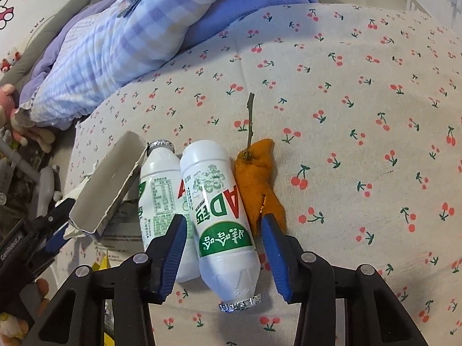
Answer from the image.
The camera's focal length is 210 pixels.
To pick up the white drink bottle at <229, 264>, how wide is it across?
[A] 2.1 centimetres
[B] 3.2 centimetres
[B] 3.2 centimetres
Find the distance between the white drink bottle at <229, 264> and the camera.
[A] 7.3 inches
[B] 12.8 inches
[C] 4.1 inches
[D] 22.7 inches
[C] 4.1 inches
